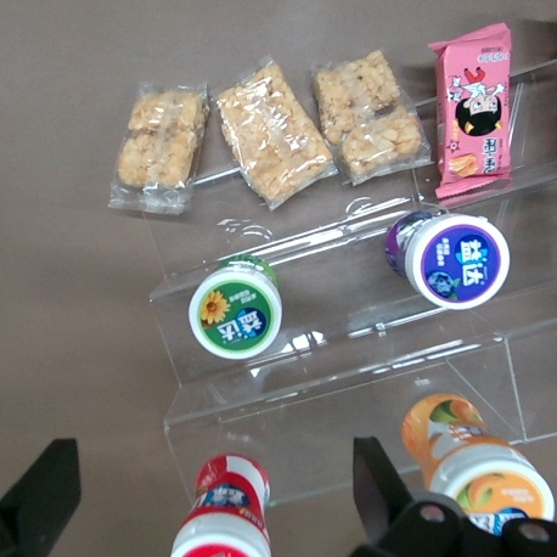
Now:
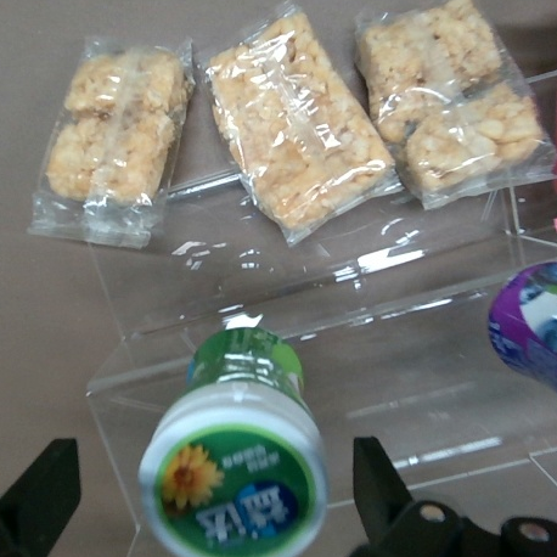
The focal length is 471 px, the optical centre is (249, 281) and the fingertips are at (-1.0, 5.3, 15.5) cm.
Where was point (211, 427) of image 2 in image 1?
[223, 281]
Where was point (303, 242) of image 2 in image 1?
[280, 209]
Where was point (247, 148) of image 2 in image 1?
[243, 151]
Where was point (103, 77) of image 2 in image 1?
[152, 108]
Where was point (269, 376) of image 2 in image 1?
[251, 266]
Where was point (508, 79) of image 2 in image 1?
[403, 104]
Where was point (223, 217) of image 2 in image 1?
[229, 195]
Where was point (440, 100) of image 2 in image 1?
[362, 117]
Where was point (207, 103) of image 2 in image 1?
[217, 123]
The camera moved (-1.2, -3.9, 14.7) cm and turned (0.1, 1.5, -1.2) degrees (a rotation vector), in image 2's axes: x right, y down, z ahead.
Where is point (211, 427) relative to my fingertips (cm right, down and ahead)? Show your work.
In image 1: (223, 281)
Lens distortion: small
Corrected for the turn = (223, 281) rotated by (-0.1, -1.5, 1.2) degrees = (211, 281)
Shift in y = 281 - 427 = -146 px
Pixels from centre = 281 - 281 = 0 px
Depth = (focal length * move down - pixels from centre * move ahead) / shift = (471 * (-3.9) - 0 * 14.7) / (-146) = (-1836.9 - 0) / (-146) = -1836.9 / (-146) = 12.6 cm
Right of the camera = (x - centre x) * depth / focal length = (211 - 249) * 12.6 / 471 = -1.0 cm
Down from the camera = (y - centre y) * depth / focal length = (427 - 281) * 12.6 / 471 = 3.9 cm
From the fingertips = (right, down, depth) - fingertips = (-1.0, 3.9, 12.6) - (-1.0, 5.3, 15.5) = (0.0, -1.4, -2.9) cm
Between the fingers? maybe
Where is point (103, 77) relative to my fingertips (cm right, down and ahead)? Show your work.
In image 1: (152, 108)
Lens distortion: small
Corrected for the turn = (152, 108) rotated by (-0.1, -1.5, 1.2) degrees = (143, 106)
Shift in x = 143 - 103 = 40 px
Pixels from centre = 143 - 249 = -106 px
Depth = (focal length * move right - pixels from centre * move ahead) / shift = (471 * (-1.2) - (-106) * 14.7) / 40 = (-565.2 - (-1558.2)) / 40 = 993 / 40 = 24.8 cm
Right of the camera = (x - centre x) * depth / focal length = (103 - 249) * 24.8 / 471 = -7.7 cm
Down from the camera = (y - centre y) * depth / focal length = (77 - 281) * 24.8 / 471 = -10.7 cm
From the fingertips = (right, down, depth) - fingertips = (-7.7, -10.7, 24.8) - (-1.0, 5.3, 15.5) = (-6.7, -16.0, 9.3) cm
Between the fingers? no
